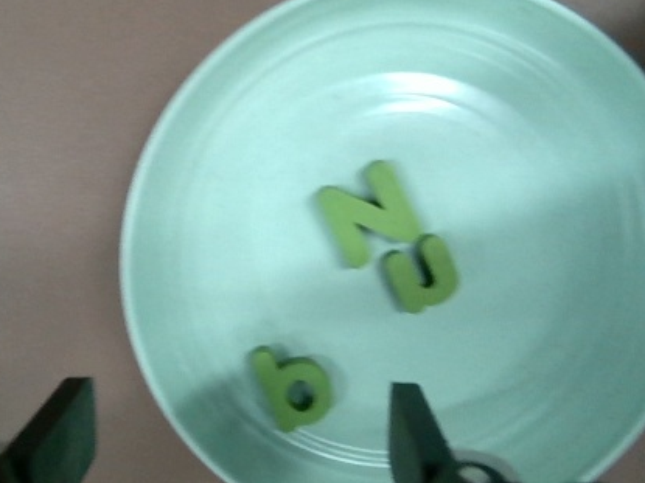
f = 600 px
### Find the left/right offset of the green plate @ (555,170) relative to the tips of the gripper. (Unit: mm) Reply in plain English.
Taken left-right from the claw, the green plate @ (555,170) is located 110mm to the right.

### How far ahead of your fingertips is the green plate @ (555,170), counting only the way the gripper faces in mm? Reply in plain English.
Along the tool axis, the green plate @ (555,170) sits beyond the tool tip by 60mm.

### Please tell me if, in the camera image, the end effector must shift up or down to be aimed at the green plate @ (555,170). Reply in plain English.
To line up on the green plate @ (555,170), the camera view shows the gripper should go up.

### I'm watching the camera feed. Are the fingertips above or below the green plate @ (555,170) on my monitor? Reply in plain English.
In the camera image, the fingertips are below the green plate @ (555,170).

